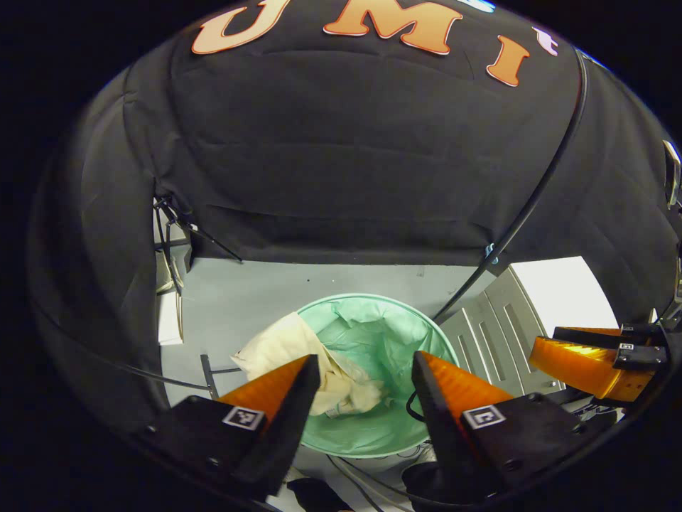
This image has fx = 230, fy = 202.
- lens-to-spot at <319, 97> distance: 19.3 inches
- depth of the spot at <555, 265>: 17.2 inches
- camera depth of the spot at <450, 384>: 3.6 inches
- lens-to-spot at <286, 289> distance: 39.3 inches
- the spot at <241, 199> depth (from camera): 31.6 inches
